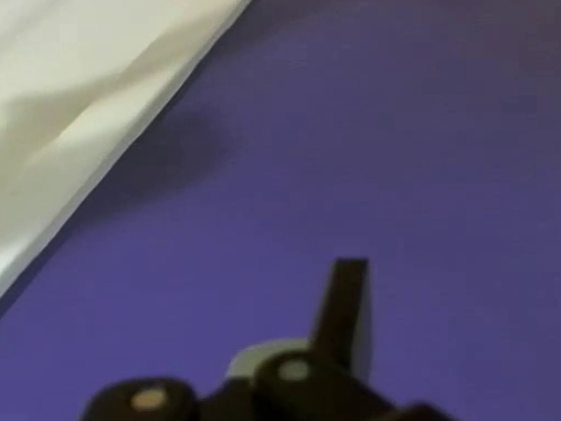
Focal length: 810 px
Let me know the depth of the purple wall @ <431, 159>. Measure in m. 0.734
Let me know the depth of the spot at pixel <489, 190>. Measure in m. 0.714
Let me know the depth of the spot at pixel <385, 329>. Measure in m. 0.568
Let me know the depth of the spot at pixel <328, 23>. Measure in m. 0.890
Let me know the depth of the spot at pixel <59, 388>. Measure in m. 0.498
Let me know the depth of the spot at pixel <273, 2>. Measure in m. 0.901
